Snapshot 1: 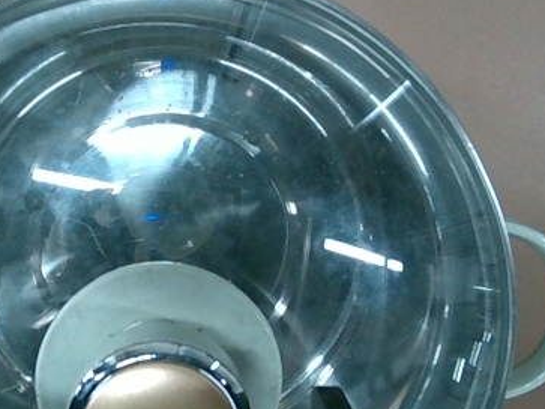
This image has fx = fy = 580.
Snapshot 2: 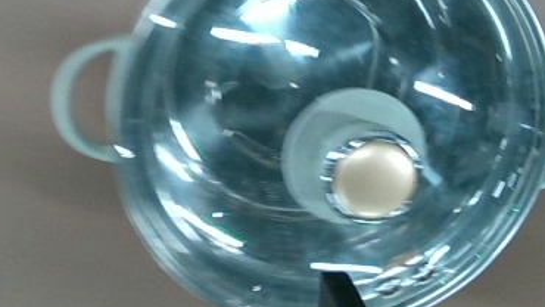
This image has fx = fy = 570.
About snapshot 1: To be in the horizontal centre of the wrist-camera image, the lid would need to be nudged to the right.
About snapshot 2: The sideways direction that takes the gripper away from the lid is left.
